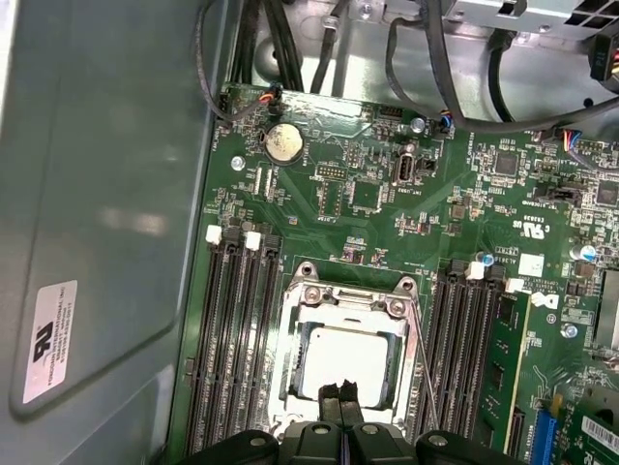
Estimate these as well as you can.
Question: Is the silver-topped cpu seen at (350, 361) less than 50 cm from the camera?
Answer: Yep

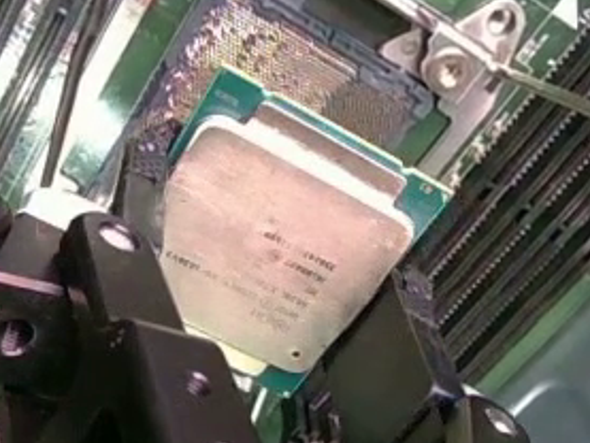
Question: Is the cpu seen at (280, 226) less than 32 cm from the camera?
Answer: Yep

